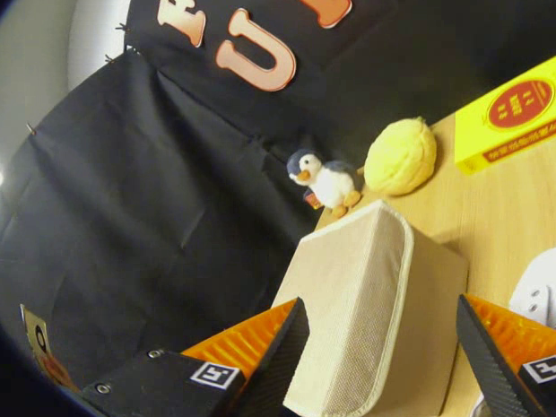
1. Find the distance between the spot at pixel (461, 21) and the camera. Give it in centimetres.
It's about 41.7 centimeters away.
2. Looking at this photo, what's the depth of the spot at pixel (484, 281) in centimetres?
I'd say 27.4 centimeters.
3. Need depth of the spot at pixel (369, 41) from the camera. Give it in centimetres.
About 59.4 centimeters.
4. I want to know how far the spot at pixel (532, 92) is from the camera. Give it in centimetres.
Close to 30.3 centimeters.
5. Let me check the distance from the spot at pixel (369, 41) to the spot at pixel (484, 281). Give it in centimetres.
They're about 66.5 centimeters apart.
6. How far away does the spot at pixel (402, 381) sit from the point where this was shot in centimetres?
The spot at pixel (402, 381) sits about 20.7 centimeters away.
